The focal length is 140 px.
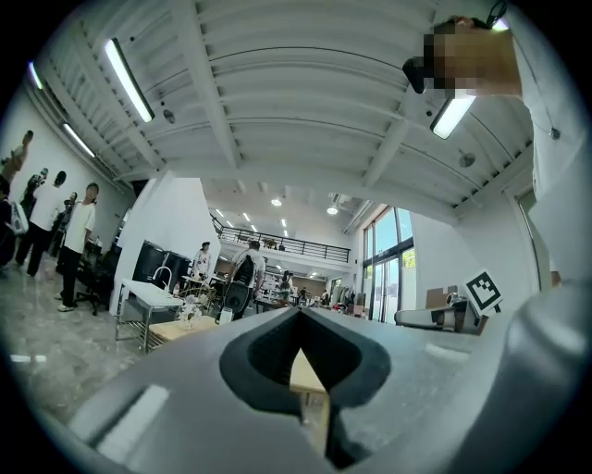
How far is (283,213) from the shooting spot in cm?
711.8

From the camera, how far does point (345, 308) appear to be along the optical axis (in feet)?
17.005

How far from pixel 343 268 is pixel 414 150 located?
5.968m

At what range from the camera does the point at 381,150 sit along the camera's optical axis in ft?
4.121

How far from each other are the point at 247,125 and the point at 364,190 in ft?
5.575

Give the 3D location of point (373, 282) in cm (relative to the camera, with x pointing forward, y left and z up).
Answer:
(484.4, -291.5, -170.1)

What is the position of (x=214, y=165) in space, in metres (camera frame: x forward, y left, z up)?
(1.834, 1.281, 1.134)

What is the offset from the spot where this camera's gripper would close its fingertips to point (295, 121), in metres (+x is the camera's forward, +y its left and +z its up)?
(1.141, 0.024, 1.314)

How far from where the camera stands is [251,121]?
4.262ft

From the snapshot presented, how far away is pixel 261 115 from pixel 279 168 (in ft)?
2.380

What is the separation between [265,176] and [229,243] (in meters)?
5.880

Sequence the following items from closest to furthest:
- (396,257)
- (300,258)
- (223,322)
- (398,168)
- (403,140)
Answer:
(223,322) → (403,140) → (398,168) → (396,257) → (300,258)

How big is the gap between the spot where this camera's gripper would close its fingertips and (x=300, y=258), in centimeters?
658.7

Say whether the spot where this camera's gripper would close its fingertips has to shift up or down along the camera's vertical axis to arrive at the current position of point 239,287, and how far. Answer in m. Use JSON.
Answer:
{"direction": "down", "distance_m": 0.673}

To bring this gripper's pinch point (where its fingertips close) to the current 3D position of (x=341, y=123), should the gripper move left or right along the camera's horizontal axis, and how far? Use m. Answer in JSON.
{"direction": "right", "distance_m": 0.457}

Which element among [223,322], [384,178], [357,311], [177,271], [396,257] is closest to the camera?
[223,322]

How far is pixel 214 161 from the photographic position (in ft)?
6.045

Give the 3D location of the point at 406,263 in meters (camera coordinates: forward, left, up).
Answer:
(3.387, -3.140, -0.716)

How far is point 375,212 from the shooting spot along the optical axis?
5217mm

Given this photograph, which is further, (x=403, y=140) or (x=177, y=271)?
(x=177, y=271)

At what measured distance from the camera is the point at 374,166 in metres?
1.450

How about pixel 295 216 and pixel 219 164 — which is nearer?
pixel 219 164

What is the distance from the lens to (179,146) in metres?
1.641

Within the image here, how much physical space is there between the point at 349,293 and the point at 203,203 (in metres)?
6.448

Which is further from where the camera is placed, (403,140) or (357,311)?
(357,311)

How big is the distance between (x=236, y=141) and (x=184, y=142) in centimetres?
95.0

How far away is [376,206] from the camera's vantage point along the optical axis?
16.314ft
